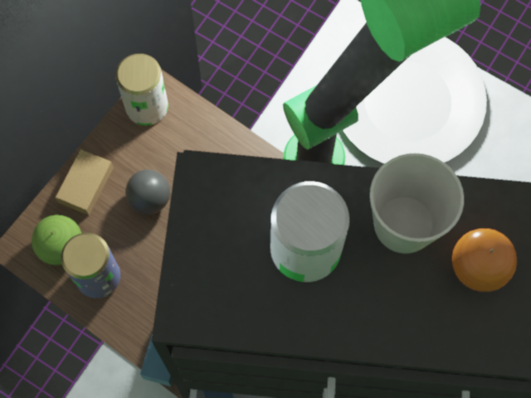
[request] Guess how far the box at <85, 182> is from the lens. Measure in meters. Roughly is fine.
[reply] Around 1.5 metres
[request] If I'm looking through this camera, how far away is the can at <142, 89> in meters? Roughly is fine.
[reply] Around 1.5 metres
[request] How far off is the spot at <114, 274> from whoever took this picture in meters? Roughly is fine.
[reply] Around 1.4 metres
[request] I need the actual distance from the ball at <148, 191> to the box at <85, 182>, not the on-screen one. Measure in meters. Roughly is fine.
[reply] Around 0.1 metres
